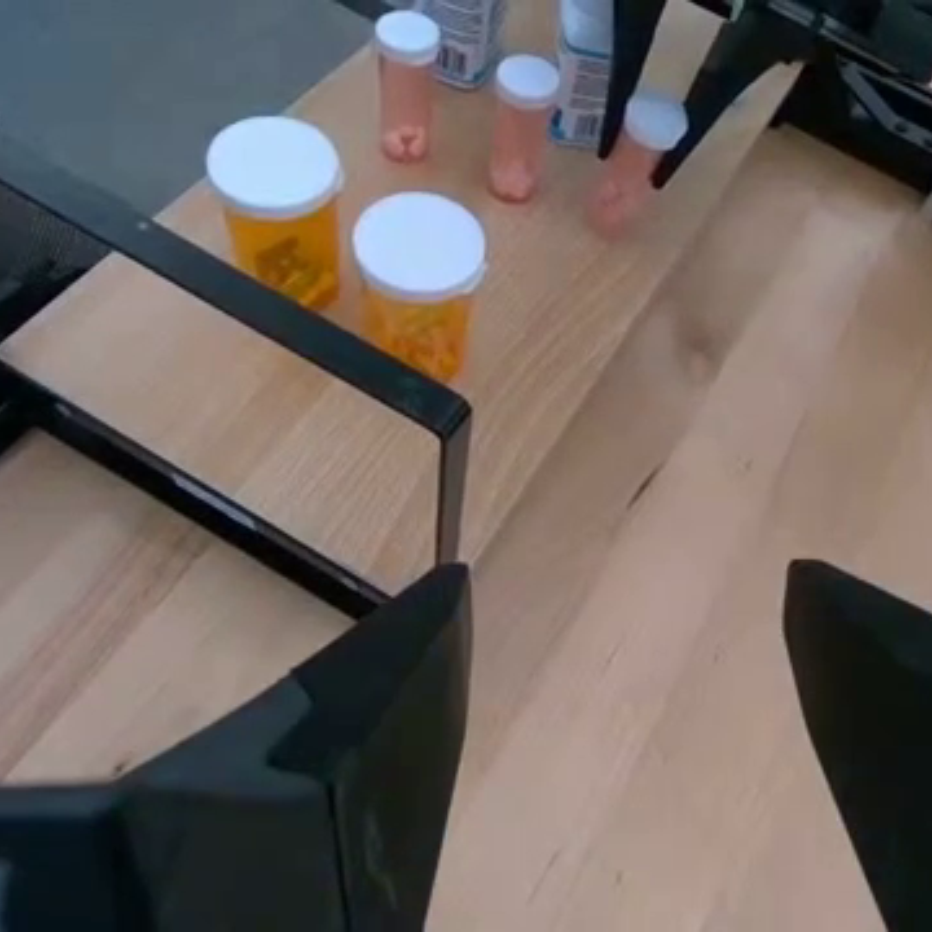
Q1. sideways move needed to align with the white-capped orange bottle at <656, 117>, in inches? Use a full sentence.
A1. The side-to-side move that centers the gripper on the white-capped orange bottle at <656, 117> is 1.0 inches to the right.

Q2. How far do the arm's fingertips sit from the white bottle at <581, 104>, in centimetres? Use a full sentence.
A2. Distance from the claw tips to the white bottle at <581, 104> is estimated at 34.7 centimetres.

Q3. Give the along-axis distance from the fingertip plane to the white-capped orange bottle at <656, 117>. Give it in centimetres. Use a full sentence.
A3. The forward distance from the fingertips along the tool axis to the white-capped orange bottle at <656, 117> is 26.8 centimetres.

